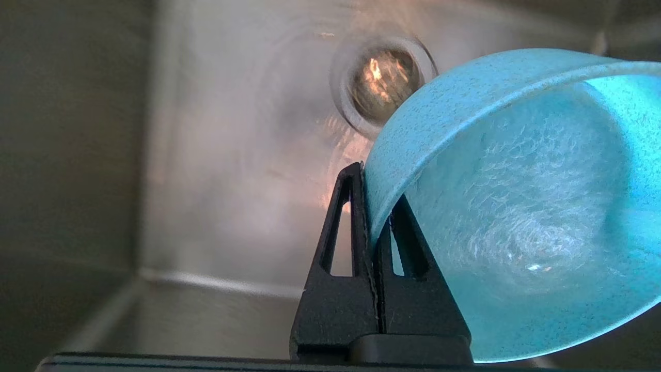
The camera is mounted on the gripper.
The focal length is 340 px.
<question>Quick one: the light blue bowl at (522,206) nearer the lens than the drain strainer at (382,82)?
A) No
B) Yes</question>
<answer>B</answer>
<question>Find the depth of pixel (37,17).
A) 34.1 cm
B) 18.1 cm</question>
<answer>B</answer>
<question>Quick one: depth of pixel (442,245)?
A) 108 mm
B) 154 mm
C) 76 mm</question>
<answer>B</answer>
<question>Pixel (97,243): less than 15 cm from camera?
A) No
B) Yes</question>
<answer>A</answer>
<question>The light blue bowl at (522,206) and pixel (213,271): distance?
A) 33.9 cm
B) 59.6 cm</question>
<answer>A</answer>
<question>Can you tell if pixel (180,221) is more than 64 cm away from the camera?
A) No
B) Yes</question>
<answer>A</answer>
